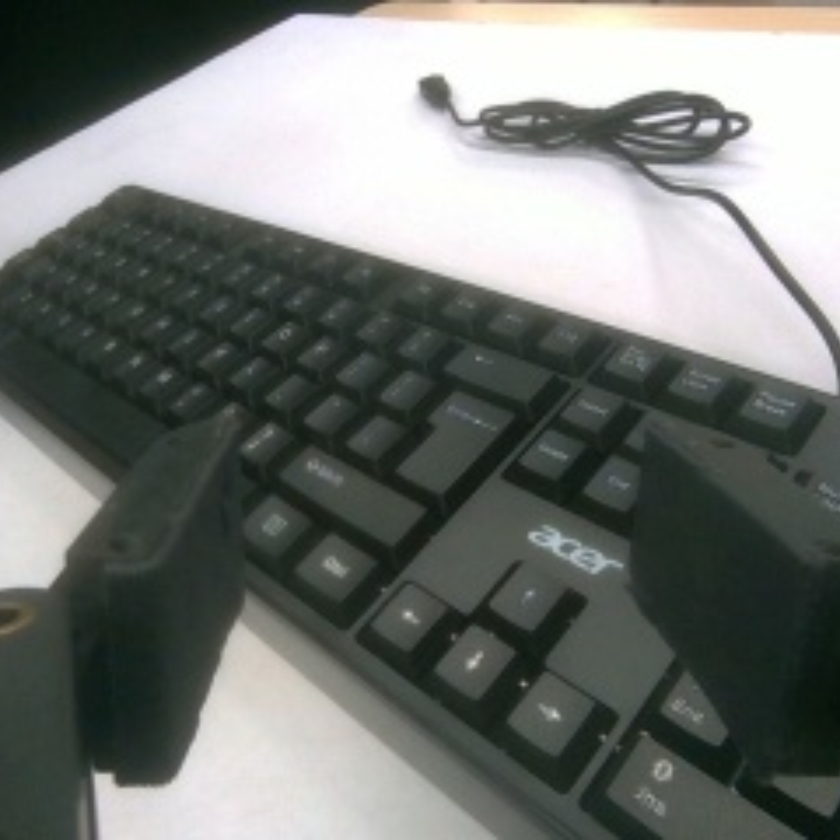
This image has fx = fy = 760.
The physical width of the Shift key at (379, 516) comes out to 1.6 cm.
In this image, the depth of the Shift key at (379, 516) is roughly 19.6 cm.
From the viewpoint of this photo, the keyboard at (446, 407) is 21.8 cm away.
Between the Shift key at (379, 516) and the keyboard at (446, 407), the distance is 4.1 cm.
